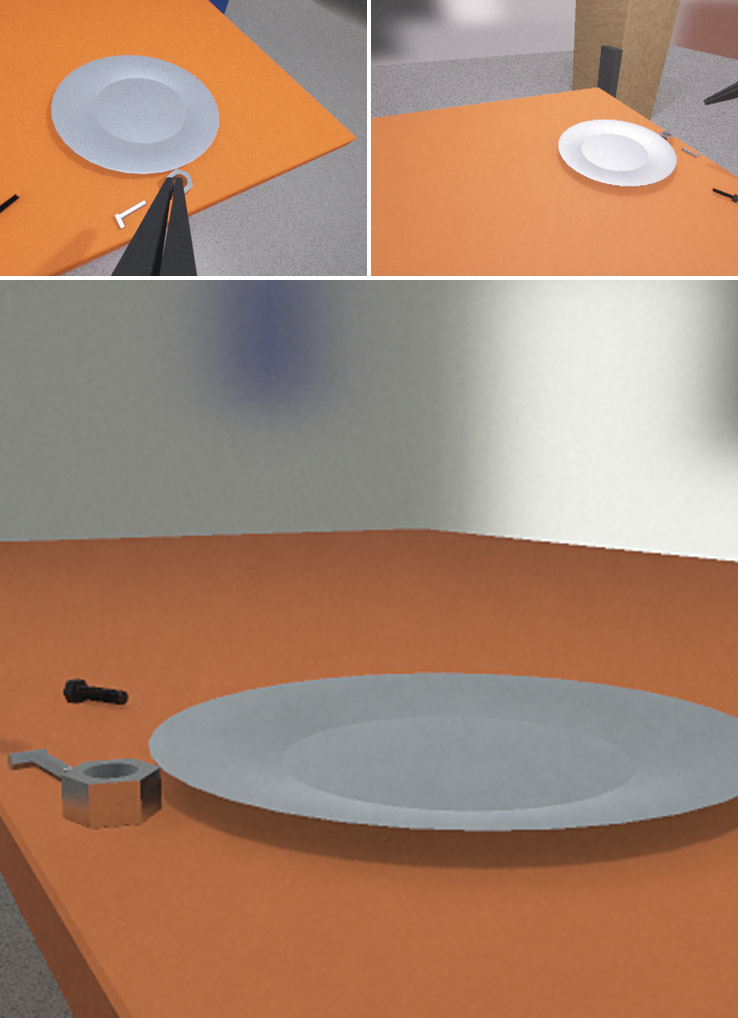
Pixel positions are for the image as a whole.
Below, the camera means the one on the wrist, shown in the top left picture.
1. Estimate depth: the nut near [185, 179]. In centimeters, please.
approx. 27.3 centimeters
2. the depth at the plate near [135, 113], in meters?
approx. 0.333 meters
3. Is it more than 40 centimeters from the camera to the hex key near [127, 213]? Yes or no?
no
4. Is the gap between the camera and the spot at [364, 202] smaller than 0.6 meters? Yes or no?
no
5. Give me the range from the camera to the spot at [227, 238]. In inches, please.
approx. 37.3 inches
